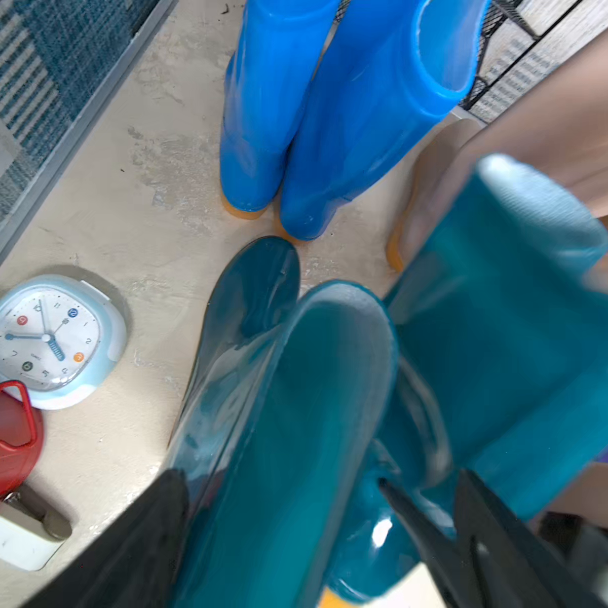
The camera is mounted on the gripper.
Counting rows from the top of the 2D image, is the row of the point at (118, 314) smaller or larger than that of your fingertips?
Smaller.
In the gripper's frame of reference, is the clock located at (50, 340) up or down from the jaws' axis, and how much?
Down: 2.9in.
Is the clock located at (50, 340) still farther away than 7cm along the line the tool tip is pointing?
Yes.
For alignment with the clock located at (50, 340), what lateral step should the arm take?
Left: 9.1in.
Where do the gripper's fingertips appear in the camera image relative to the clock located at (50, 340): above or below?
Below.
